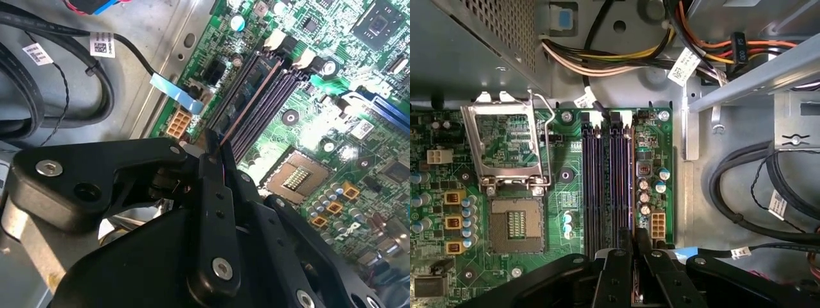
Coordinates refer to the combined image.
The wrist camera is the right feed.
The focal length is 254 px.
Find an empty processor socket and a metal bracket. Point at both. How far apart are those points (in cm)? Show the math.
Empty processor socket: at (515, 224), depth ≈ 19.0 cm
Metal bracket: at (743, 90), depth ≈ 11.7 cm
Offset in the image plane ≈ 15.8 cm
Depth offset = 19.0 - 11.7 = 7.3 cm
Distance = √(offset in the image plane² + depth offset²) = √(15.8² + 7.3²) = 17.4 cm
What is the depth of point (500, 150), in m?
0.188
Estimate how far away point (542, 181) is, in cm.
18.6
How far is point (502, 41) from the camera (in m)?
0.108
